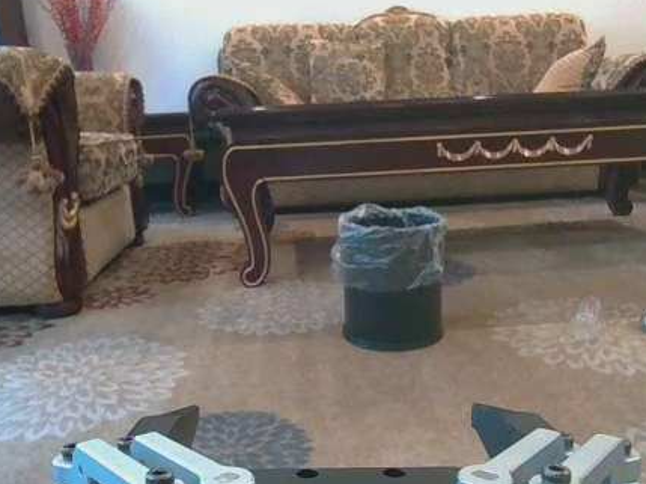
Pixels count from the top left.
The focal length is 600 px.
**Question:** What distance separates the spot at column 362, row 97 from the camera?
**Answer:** 312.1 cm

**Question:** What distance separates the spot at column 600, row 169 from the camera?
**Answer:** 294.3 cm

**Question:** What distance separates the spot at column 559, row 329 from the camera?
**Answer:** 133.0 cm

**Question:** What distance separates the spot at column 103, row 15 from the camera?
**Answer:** 341.6 cm

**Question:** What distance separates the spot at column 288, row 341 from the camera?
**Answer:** 132.6 cm

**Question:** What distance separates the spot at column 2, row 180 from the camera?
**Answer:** 142.1 cm

